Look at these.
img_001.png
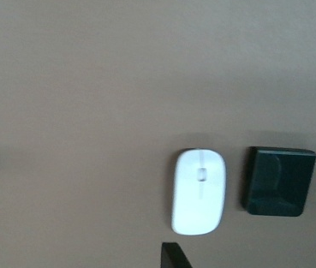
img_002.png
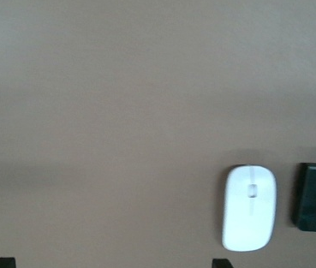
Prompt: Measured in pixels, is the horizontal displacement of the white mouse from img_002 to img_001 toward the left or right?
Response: left

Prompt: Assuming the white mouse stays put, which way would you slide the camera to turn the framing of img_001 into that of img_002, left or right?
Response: left

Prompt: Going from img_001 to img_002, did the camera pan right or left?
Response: left

